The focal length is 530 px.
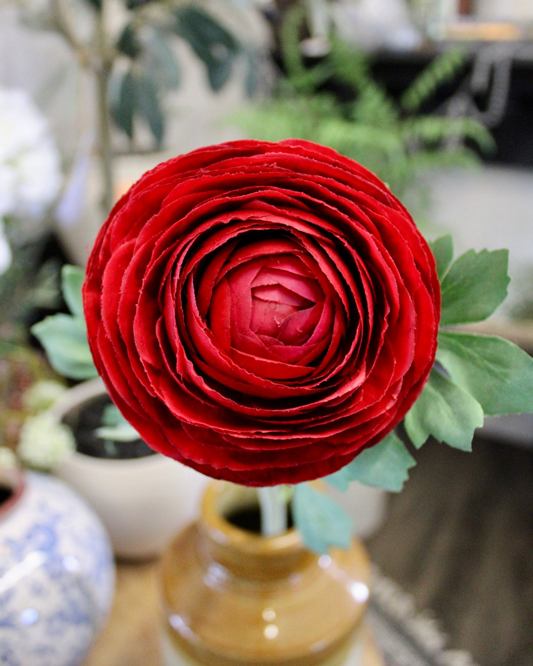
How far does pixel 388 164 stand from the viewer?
1.07 meters

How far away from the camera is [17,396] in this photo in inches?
23.9

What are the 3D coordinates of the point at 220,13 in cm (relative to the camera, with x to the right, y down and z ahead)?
(-11, -74, 124)

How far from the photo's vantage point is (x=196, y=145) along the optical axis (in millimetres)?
1353

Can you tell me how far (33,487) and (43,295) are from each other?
303mm

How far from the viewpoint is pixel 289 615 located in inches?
13.3

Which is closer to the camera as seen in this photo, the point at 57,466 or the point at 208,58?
the point at 57,466

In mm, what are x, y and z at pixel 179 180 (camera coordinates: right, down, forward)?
(-33, -58, 201)

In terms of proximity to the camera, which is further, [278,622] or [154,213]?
[278,622]

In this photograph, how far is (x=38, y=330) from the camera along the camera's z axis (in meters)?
0.32

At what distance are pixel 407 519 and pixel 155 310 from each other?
43.7 inches

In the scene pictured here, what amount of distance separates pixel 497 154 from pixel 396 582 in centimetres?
136

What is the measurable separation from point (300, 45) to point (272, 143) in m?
1.52

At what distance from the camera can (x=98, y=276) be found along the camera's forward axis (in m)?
0.21

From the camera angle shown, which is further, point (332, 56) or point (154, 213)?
point (332, 56)

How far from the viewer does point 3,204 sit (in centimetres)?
44

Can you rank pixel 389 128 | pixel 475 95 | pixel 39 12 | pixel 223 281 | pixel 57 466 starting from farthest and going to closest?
pixel 475 95
pixel 389 128
pixel 39 12
pixel 57 466
pixel 223 281

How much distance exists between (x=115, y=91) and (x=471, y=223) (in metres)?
1.55

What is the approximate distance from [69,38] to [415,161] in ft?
2.31

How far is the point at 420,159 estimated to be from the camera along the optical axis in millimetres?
1108

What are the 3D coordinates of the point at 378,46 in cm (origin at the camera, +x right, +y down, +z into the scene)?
(36, -92, 171)

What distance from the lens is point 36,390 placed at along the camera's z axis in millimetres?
584

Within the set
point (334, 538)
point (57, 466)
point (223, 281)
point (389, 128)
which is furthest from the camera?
point (389, 128)
